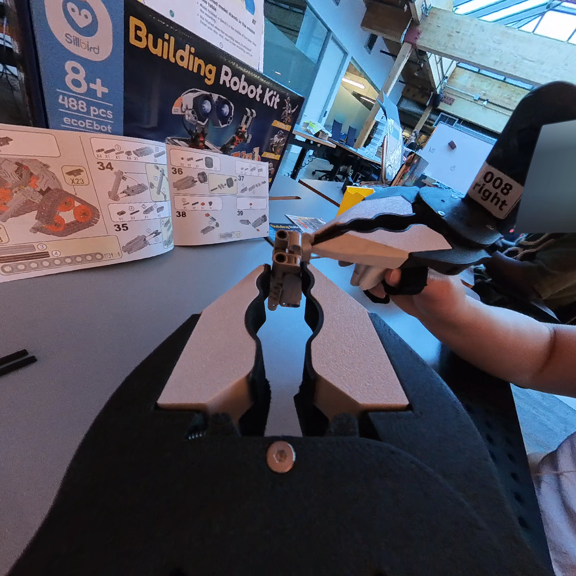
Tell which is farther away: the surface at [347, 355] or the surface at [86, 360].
the surface at [86, 360]
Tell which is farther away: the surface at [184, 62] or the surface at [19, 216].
the surface at [184, 62]
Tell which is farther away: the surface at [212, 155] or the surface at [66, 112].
the surface at [212, 155]
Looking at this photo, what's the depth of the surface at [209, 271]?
about 326 millimeters
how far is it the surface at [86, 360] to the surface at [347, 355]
about 210 millimeters
